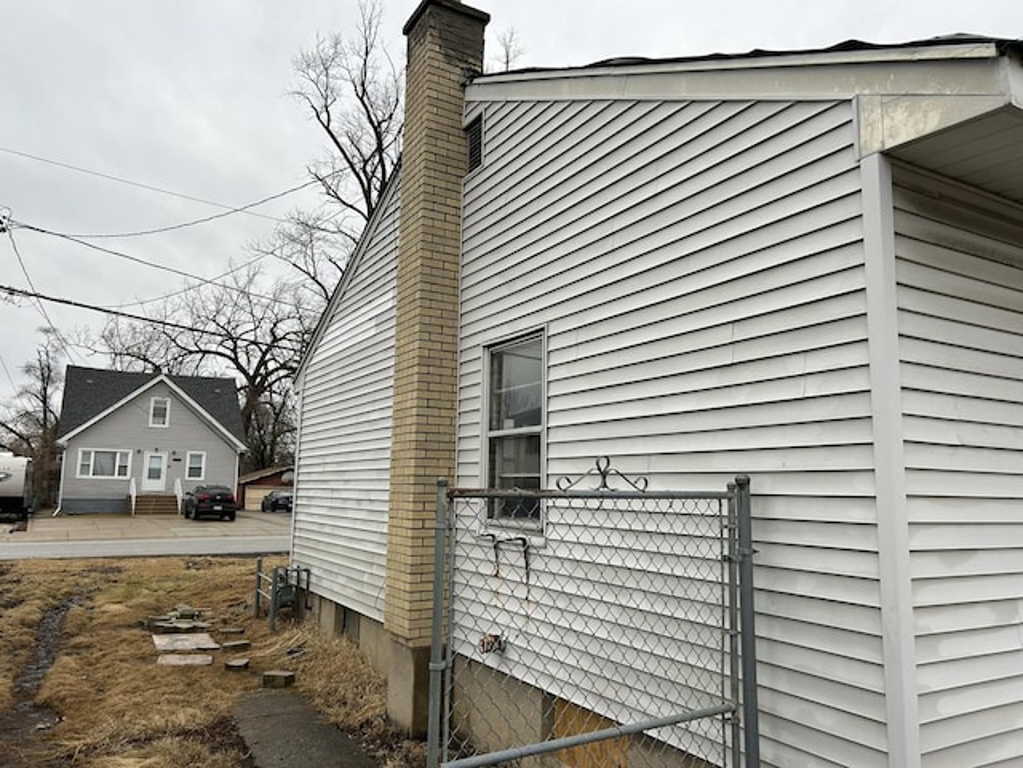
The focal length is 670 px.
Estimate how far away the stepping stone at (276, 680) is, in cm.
715.2
